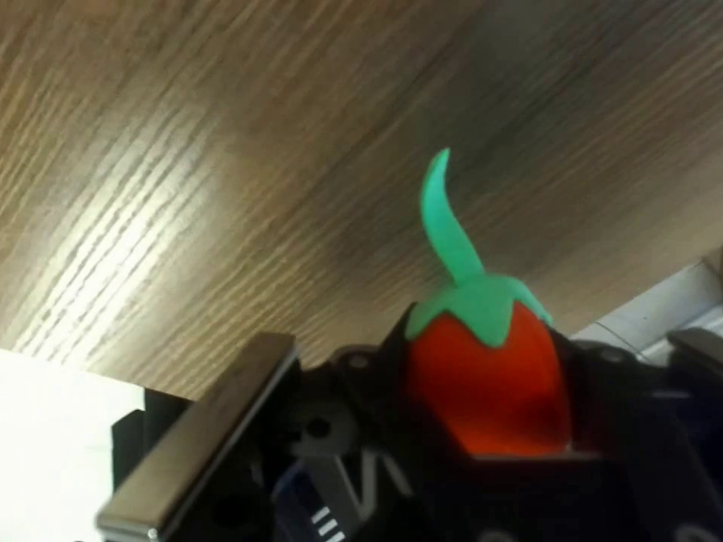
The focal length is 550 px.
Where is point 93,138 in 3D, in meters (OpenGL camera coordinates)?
(-0.070, 0.035, -0.146)

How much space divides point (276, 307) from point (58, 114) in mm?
95

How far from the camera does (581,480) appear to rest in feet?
0.273

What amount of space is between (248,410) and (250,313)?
10.2 centimetres

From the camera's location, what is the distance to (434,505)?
0.076 m

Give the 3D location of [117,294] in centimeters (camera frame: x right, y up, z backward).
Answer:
(-8.2, -0.8, -18.9)

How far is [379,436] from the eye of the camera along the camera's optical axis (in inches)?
3.72

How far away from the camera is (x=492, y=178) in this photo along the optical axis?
0.171 meters

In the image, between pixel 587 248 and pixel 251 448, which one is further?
pixel 587 248

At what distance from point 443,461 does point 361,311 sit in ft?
0.423

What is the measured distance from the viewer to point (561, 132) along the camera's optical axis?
6.37 inches

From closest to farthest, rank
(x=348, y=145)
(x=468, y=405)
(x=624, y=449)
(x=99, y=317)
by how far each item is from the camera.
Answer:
(x=624, y=449) → (x=468, y=405) → (x=348, y=145) → (x=99, y=317)

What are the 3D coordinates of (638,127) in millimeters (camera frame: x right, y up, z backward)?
(83, 43, -164)

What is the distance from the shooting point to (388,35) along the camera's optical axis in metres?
0.134

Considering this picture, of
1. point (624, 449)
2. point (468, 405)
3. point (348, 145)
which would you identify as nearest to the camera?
point (624, 449)

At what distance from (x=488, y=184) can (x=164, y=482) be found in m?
0.126

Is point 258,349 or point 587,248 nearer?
point 258,349

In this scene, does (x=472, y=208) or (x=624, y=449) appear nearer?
(x=624, y=449)

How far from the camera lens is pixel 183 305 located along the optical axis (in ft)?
0.646

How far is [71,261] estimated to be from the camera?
0.175 metres

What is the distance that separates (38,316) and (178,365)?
53mm

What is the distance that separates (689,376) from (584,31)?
0.088 m

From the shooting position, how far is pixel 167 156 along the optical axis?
0.152 m
